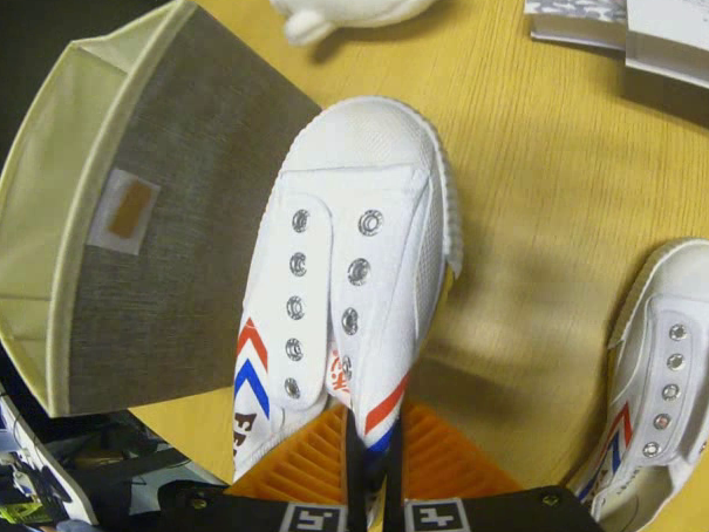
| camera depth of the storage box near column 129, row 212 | 16.9 centimeters. |
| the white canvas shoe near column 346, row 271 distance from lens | 11.9 centimeters. |
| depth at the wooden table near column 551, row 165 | 22.6 centimeters. |
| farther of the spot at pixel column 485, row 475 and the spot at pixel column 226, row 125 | The spot at pixel column 226, row 125. |
